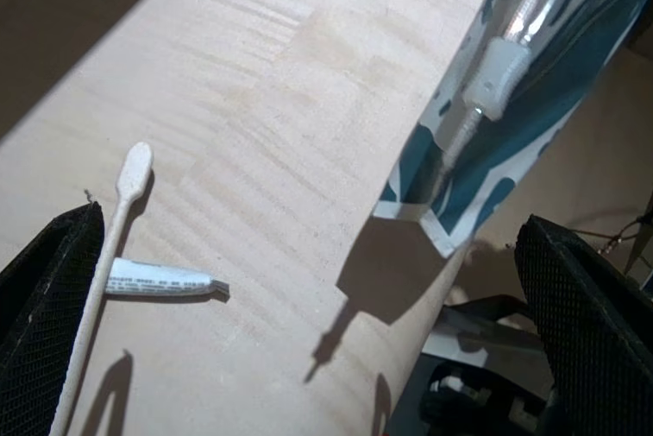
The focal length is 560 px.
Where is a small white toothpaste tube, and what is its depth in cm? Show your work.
Location: (140, 278)
Opposite edges: (108, 276), (221, 281)
Span in the image = sqrt((221 - 108)^2 + (281 - 276)^2) = 113 px
Physical span: about 4.4 cm
Distance = focal length * physical span / span in the image = 560 * 4.4 / 113 = 21.8 cm
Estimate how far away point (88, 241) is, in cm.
11.3
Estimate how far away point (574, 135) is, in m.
1.232
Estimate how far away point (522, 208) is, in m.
1.150
